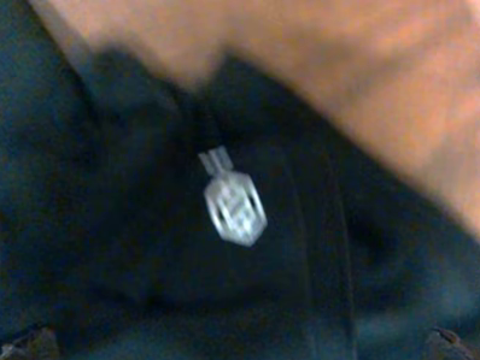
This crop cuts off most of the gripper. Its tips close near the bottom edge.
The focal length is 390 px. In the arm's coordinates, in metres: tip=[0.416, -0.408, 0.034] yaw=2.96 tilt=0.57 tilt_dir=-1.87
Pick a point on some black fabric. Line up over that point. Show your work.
Black fabric: at (35, 224)
Where the gripper would land: (232, 335)
Gap right in the picture: about -0.069 m
Gap up in the picture: about 0.037 m
Picture right, in the arm's axes = (cos(yaw), sin(yaw)) = (cos(2.96), sin(2.96)) = (-0.984, 0.181)
Picture up, in the arm's axes = (-sin(yaw), cos(yaw)) = (-0.181, -0.984)
Move = gap right * picture right + gap up * picture up = -0.069 * (-0.984, 0.181) + 0.037 * (-0.181, -0.984) = (0.061, -0.049) m
Goal = tip + move = (0.416, -0.408) + (0.061, -0.049) = (0.477, -0.457) m
Distance to move = sqrt(0.061^2 + (-0.049)^2) = 0.078 m
Lined up before moving (within 0.02 m)? 0.078 >= 0.02, so no
